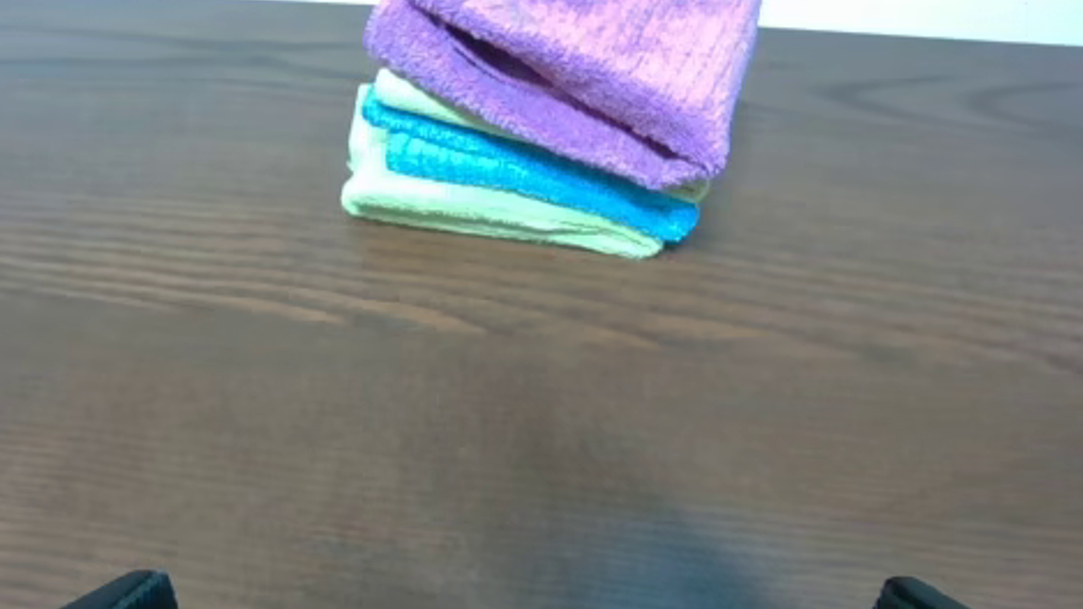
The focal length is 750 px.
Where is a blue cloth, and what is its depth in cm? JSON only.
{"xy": [442, 151], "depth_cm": 33.7}
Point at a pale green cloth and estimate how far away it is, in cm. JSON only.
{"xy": [396, 88], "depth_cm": 32.3}
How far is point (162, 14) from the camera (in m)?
0.554
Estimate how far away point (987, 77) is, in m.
0.508
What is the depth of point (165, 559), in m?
0.245
